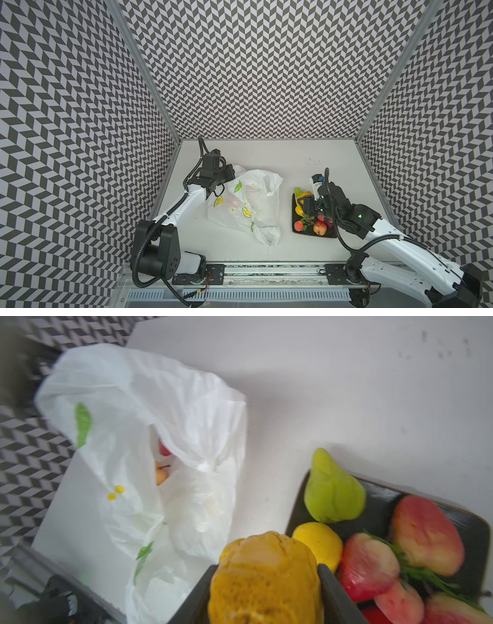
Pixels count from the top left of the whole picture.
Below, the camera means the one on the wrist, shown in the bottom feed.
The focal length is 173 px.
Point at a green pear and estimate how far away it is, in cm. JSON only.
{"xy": [333, 489], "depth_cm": 17.9}
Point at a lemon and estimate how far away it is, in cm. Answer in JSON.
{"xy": [318, 542], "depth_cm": 18.8}
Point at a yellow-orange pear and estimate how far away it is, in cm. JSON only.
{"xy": [266, 582], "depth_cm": 6.2}
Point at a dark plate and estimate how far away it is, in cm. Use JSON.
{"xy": [381, 497], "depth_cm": 21.5}
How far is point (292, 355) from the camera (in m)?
0.334
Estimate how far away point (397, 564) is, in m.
0.163
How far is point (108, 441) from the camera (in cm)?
21.6
